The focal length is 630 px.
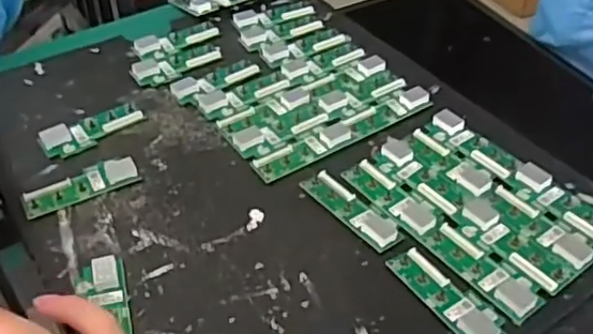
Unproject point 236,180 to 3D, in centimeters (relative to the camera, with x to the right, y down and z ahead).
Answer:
(-5.5, 1.2, 57.3)

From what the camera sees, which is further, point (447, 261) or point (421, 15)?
point (421, 15)

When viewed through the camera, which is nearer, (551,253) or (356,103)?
(551,253)

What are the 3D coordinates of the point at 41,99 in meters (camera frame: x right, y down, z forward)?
(-0.263, -0.070, 0.650)

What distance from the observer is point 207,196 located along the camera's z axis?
56.1 cm

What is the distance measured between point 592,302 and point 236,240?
0.921 ft

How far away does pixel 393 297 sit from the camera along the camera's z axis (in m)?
0.478

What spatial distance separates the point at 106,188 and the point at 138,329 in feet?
0.502

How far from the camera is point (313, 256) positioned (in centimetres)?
51.0

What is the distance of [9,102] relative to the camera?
0.644 metres

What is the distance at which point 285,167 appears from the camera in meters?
0.580

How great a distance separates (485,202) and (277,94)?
239mm

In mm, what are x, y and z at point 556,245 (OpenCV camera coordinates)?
(206, 62, 500)

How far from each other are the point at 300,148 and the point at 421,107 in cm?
13.7

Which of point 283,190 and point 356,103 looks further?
point 356,103

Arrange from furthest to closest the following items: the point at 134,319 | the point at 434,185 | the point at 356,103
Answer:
the point at 356,103, the point at 434,185, the point at 134,319

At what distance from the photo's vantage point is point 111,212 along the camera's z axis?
1.790ft

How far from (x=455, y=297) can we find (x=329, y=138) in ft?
0.650

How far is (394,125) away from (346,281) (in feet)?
0.636

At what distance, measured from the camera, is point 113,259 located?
0.500 metres

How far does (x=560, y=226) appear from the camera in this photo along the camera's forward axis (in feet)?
1.701

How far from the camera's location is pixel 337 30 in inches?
28.98

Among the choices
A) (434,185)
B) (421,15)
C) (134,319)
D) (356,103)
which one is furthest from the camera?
(421,15)
